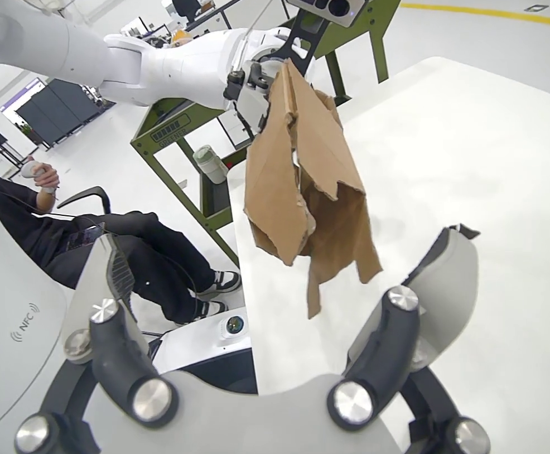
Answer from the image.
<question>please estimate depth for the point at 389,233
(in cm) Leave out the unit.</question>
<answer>39.9</answer>
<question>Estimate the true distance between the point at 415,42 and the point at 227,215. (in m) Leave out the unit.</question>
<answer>2.382</answer>
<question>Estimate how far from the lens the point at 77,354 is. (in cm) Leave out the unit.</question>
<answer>7.2</answer>
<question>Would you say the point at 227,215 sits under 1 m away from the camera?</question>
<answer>Yes</answer>
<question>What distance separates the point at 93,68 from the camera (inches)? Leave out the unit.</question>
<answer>15.4</answer>
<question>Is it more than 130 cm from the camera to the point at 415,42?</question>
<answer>Yes</answer>
